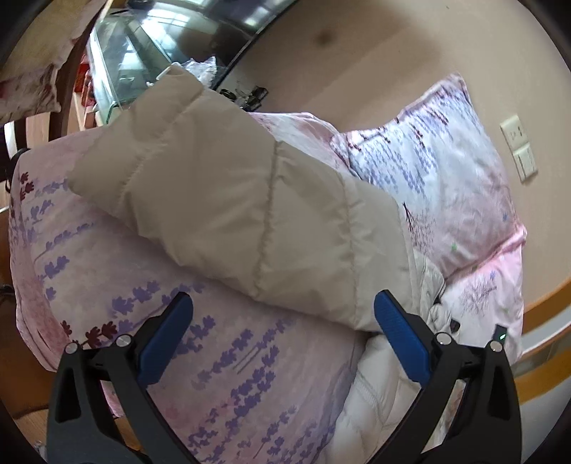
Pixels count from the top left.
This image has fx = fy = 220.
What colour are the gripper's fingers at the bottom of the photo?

Blue and black

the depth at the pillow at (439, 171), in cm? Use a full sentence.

The pillow at (439, 171) has a depth from the camera of 37.9 cm.

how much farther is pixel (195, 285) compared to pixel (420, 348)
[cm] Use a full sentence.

Taking pixel (420, 348) as the reference, pixel (195, 285) is farther away by 5.9 cm.

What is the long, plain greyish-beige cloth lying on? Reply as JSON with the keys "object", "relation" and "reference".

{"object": "greyish-beige cloth", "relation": "on", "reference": "bed"}

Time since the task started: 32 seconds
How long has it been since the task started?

It has been 32 seconds since the task started.

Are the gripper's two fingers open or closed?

The gripper's fingers are open, with a gap between them.

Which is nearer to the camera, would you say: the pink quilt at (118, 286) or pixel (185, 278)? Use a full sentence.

Of the two, the pink quilt at (118, 286) and pixel (185, 278), the one nearest the camera is the pink quilt at (118, 286).

